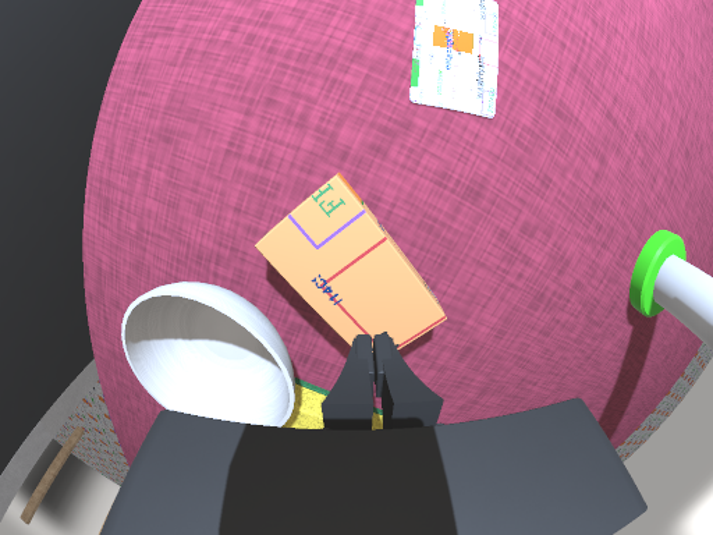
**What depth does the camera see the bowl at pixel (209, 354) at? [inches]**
about 8.3 inches

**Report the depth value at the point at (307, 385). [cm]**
about 22.0 centimeters

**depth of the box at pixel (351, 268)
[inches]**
about 6.1 inches

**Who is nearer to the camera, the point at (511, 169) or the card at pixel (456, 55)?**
the card at pixel (456, 55)

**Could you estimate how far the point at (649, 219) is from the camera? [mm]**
about 167 millimeters

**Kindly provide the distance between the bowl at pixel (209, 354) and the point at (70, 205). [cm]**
about 48.0 centimeters

